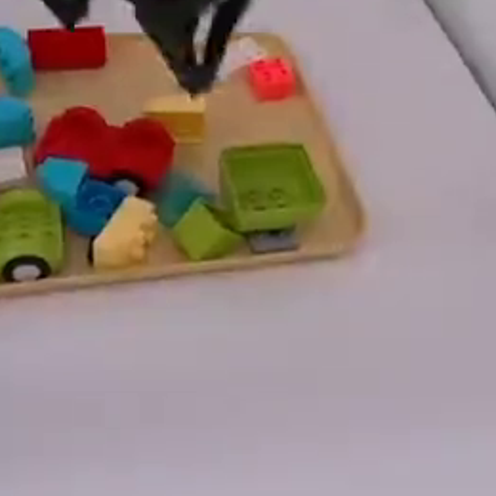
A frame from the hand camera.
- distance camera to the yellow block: 48.6 centimeters
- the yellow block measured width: 3.4 centimeters
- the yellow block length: 5.4 centimeters
